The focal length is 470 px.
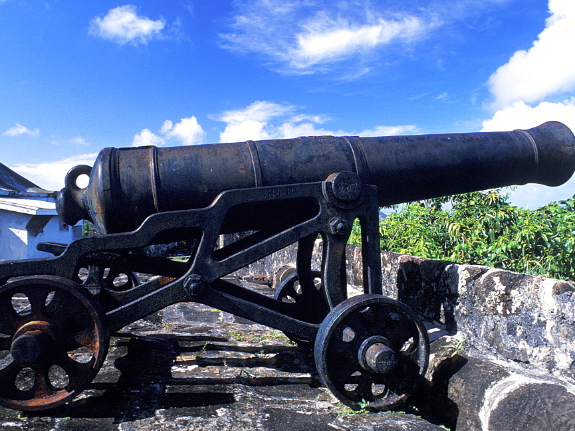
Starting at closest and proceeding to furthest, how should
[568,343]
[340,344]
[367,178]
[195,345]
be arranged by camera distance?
1. [568,343]
2. [340,344]
3. [367,178]
4. [195,345]

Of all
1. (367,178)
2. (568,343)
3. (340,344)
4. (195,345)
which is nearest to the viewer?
(568,343)

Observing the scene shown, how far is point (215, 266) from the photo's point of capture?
8.63ft

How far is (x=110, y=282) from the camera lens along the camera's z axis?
169 inches

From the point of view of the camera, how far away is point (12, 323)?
237 centimetres

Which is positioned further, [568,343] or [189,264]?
[189,264]

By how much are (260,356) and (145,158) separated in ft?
5.13

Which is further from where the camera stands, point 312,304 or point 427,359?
point 312,304

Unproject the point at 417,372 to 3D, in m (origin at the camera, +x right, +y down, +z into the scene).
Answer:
(0.68, 0.83, 2.50)

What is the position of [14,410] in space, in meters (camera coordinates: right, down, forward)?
(-1.37, 0.98, 2.38)

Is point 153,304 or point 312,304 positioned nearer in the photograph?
point 153,304

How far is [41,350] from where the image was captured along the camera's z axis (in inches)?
89.9

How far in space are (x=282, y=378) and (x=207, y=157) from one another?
4.63 feet

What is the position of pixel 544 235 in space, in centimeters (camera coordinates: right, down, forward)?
(240, 19, 444)

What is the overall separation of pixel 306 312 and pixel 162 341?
1.18 meters

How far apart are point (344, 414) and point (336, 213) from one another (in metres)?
1.07

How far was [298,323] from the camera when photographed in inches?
105

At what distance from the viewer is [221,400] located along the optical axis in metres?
2.51

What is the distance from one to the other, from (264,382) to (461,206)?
152 inches

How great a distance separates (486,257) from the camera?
15.7 feet

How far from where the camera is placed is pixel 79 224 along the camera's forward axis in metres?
16.2

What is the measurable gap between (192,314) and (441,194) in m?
2.69

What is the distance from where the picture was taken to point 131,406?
7.96 feet
